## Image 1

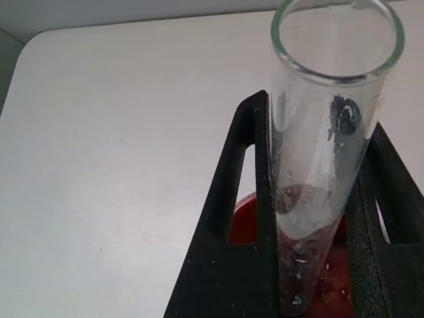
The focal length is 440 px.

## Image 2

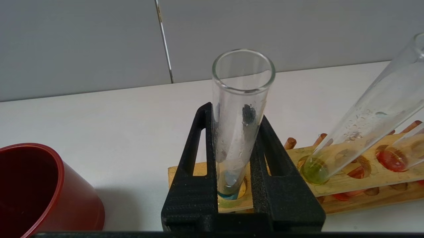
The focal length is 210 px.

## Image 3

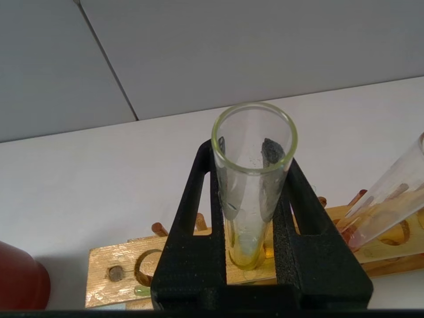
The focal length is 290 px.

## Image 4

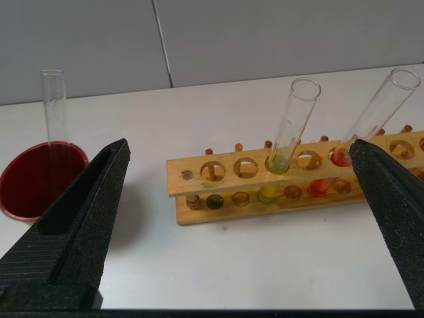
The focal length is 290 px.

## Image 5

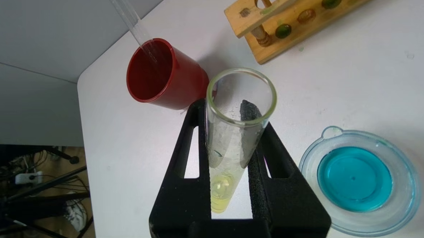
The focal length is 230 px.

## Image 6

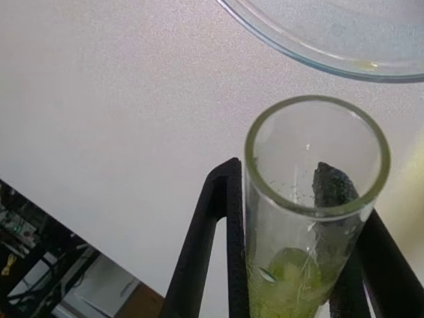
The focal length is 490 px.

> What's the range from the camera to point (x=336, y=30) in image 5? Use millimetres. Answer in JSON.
{"answer_mm": 272}
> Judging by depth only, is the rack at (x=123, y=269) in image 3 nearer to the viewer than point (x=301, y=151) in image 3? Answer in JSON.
{"answer": true}
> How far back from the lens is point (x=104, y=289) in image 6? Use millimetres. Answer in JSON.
{"answer_mm": 2759}
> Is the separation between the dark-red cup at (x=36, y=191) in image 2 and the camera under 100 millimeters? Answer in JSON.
{"answer": false}
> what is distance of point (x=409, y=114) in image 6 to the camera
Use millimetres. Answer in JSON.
{"answer_mm": 156}
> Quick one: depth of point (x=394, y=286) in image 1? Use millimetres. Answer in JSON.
{"answer_mm": 71}
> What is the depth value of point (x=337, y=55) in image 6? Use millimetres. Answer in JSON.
{"answer_mm": 110}
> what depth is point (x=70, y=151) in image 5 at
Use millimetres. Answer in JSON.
{"answer_mm": 1905}
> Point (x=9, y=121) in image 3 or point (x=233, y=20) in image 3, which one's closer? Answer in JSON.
{"answer": "point (x=233, y=20) in image 3"}
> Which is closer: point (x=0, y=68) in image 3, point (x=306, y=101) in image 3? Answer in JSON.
{"answer": "point (x=0, y=68) in image 3"}
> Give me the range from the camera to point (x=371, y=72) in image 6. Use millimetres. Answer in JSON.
{"answer_mm": 105}
